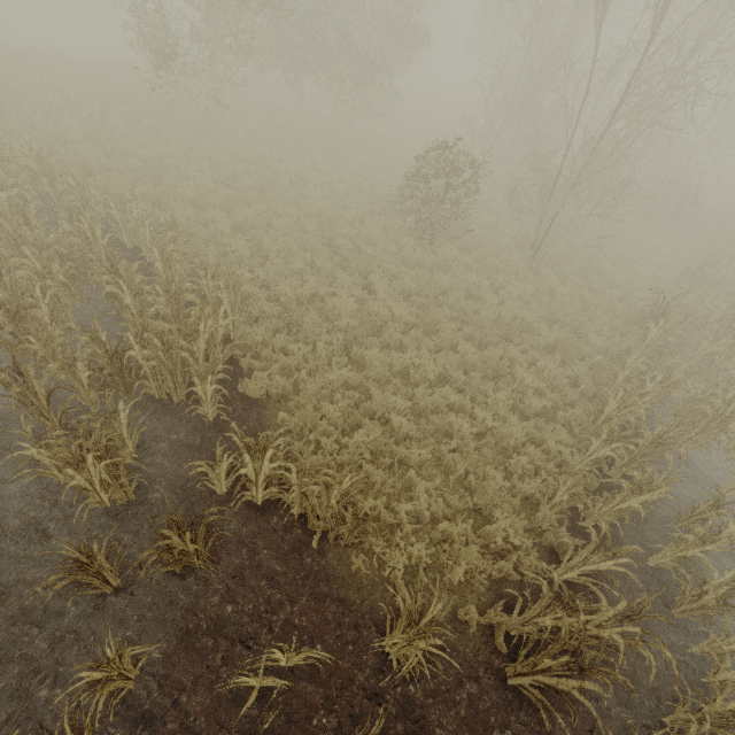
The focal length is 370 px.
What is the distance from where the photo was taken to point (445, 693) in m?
4.60

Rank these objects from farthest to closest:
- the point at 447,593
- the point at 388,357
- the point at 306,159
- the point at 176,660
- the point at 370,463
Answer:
the point at 306,159
the point at 388,357
the point at 370,463
the point at 447,593
the point at 176,660

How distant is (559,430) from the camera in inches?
325

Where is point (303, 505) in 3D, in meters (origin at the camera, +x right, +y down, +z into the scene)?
(-0.91, 1.98, 5.26)

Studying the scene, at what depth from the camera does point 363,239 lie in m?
12.1

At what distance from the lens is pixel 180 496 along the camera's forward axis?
18.3 feet

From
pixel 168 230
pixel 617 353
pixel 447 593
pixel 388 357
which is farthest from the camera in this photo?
pixel 617 353

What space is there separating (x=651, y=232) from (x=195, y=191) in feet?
71.9

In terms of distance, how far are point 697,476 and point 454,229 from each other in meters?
10.2

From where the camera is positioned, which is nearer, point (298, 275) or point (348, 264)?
point (298, 275)

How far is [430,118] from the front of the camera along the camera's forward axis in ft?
89.9

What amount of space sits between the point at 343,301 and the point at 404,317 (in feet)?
5.07

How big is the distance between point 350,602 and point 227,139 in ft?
59.3

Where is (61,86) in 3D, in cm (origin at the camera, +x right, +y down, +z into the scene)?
(-1312, -1203, 1575)

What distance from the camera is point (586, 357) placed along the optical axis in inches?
398

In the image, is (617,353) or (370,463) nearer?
(370,463)

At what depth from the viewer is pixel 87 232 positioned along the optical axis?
760 centimetres

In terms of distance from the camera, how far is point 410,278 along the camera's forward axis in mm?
10969

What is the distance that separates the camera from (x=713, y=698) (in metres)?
4.97

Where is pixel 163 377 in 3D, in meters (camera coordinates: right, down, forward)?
(-3.37, 0.16, 6.08)

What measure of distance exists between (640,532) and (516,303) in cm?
667

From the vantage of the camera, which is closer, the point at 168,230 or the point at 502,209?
the point at 168,230
